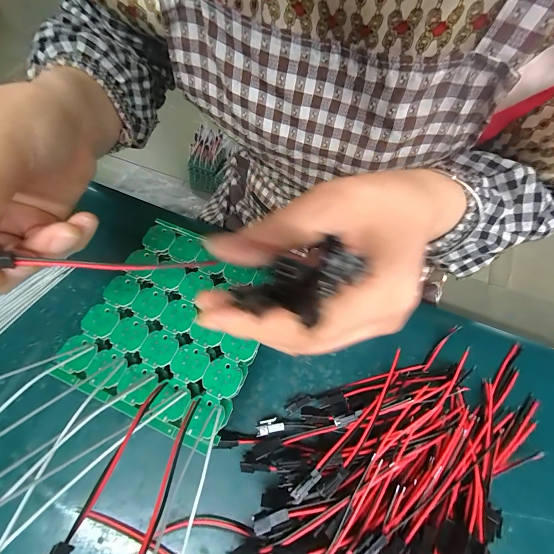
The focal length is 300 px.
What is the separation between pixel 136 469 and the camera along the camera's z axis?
191 millimetres

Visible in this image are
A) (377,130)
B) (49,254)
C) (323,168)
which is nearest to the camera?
(49,254)

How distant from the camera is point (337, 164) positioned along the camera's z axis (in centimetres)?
24.0

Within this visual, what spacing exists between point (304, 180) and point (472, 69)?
13.8cm

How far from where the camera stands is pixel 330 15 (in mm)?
177

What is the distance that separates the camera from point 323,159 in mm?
243

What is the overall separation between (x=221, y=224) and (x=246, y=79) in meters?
0.20

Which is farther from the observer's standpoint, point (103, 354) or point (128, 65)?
point (128, 65)

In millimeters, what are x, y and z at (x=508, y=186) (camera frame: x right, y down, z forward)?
(163, -64, 212)

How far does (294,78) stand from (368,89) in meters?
0.05

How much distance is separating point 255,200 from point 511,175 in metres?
0.27

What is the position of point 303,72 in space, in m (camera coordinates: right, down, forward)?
(0.018, -0.140, 0.206)

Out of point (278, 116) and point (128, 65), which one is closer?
point (278, 116)

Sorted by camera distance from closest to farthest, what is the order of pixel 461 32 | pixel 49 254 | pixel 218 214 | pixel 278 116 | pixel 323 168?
pixel 49 254, pixel 461 32, pixel 278 116, pixel 323 168, pixel 218 214

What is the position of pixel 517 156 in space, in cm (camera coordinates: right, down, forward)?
(17.7, -8.9, 22.1)

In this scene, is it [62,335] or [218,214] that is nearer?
[62,335]

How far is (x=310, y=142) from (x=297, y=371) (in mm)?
174

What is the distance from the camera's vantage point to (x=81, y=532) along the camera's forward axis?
0.17 meters

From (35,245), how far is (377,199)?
16.1 cm

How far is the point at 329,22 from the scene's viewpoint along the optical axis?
18.0 cm

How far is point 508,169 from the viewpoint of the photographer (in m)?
0.21

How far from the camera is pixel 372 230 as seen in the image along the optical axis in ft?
0.45

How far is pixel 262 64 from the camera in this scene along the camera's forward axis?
20.5 cm
